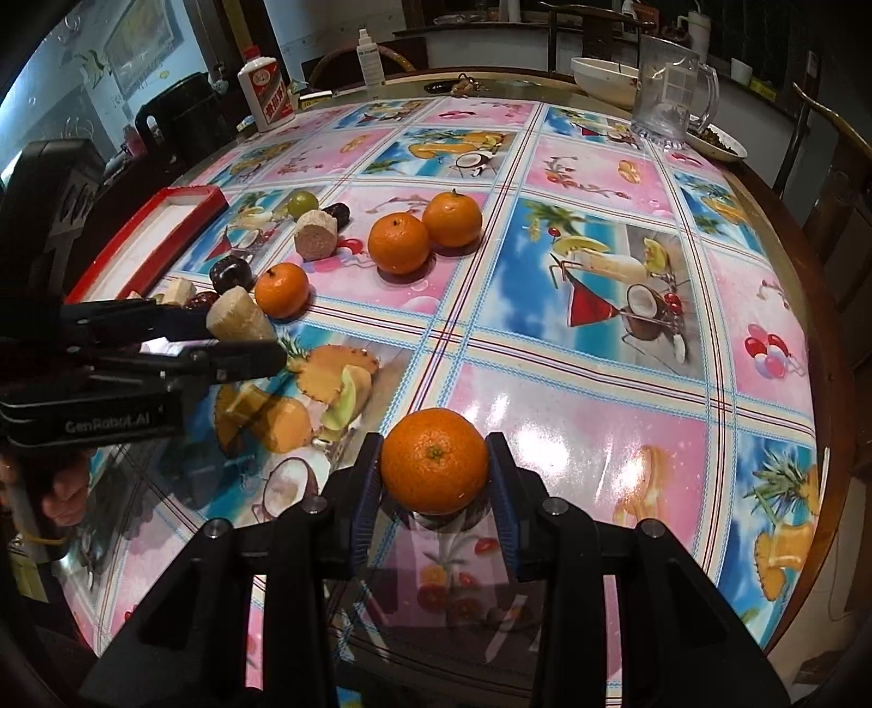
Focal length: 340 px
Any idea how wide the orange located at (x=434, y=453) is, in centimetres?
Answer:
3.5 centimetres
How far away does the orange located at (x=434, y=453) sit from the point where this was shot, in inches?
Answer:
3.8 inches
